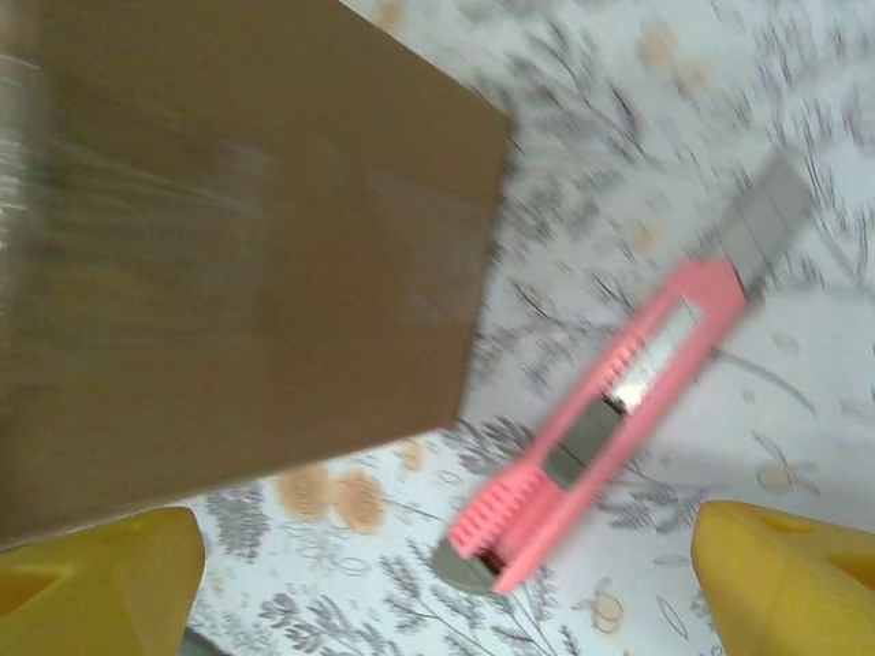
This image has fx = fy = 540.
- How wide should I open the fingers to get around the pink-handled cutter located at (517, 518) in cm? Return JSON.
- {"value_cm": 3}
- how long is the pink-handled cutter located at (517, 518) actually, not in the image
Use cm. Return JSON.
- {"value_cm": 19}
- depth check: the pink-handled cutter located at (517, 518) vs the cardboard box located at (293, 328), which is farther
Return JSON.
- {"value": "pink-handled cutter"}
